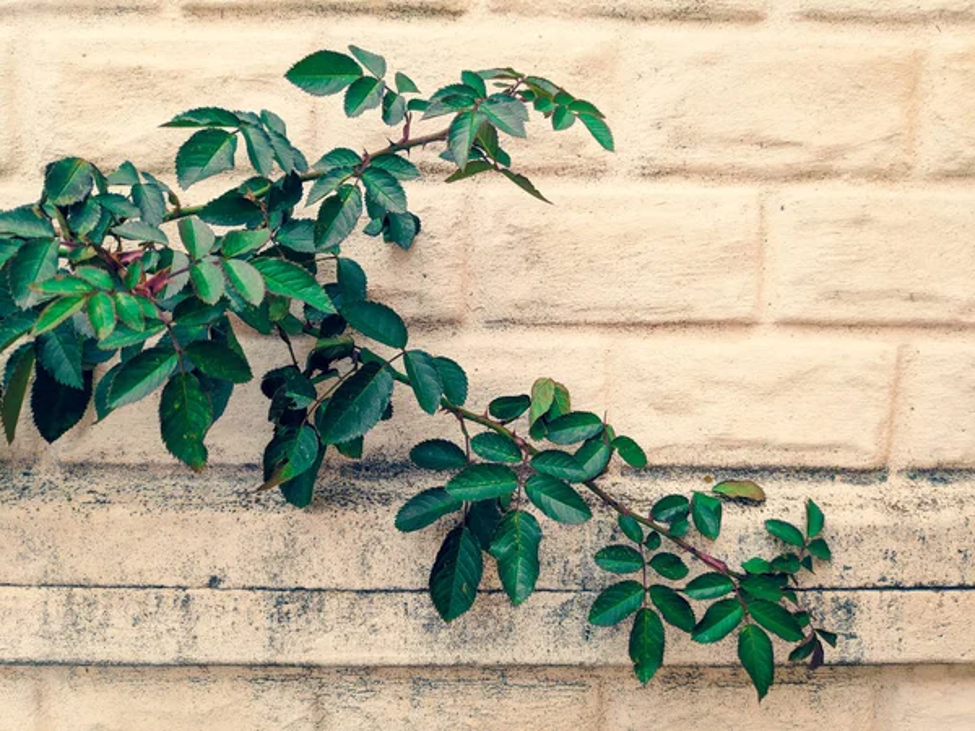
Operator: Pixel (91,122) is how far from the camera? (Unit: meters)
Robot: 0.893 meters.
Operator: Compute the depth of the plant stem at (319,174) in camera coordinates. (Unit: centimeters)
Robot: The camera is 81.0 centimeters from the plant stem at (319,174).
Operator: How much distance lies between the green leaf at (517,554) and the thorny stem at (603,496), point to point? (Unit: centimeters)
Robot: Close to 9.1 centimeters.
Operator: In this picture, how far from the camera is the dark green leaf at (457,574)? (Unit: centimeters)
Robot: Estimated at 81.8 centimeters.
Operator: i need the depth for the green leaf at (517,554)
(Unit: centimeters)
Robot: It's roughly 79.0 centimeters from the lens.
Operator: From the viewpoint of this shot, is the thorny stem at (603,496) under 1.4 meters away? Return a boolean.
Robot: True
